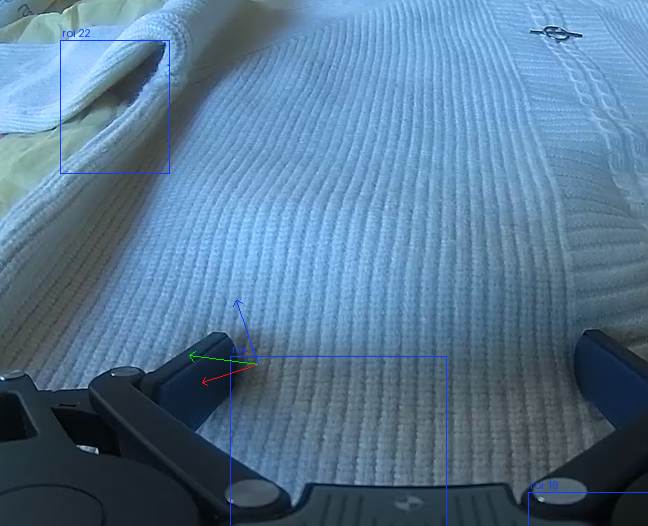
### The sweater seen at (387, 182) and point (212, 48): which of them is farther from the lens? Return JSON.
{"value": "point (212, 48)"}

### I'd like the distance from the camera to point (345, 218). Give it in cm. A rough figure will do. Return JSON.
{"value_cm": 18}

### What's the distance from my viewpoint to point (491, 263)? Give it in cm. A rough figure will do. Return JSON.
{"value_cm": 16}

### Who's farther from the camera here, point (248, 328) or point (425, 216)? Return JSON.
{"value": "point (425, 216)"}

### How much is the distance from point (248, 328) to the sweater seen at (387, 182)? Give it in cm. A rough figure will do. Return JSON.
{"value_cm": 8}

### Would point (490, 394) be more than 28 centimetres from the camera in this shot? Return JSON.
{"value": false}

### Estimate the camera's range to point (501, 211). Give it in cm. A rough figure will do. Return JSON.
{"value_cm": 18}

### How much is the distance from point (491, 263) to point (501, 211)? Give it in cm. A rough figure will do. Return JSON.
{"value_cm": 3}

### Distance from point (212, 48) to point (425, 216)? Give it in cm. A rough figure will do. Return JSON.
{"value_cm": 20}

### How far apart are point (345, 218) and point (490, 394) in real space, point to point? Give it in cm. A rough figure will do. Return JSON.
{"value_cm": 8}

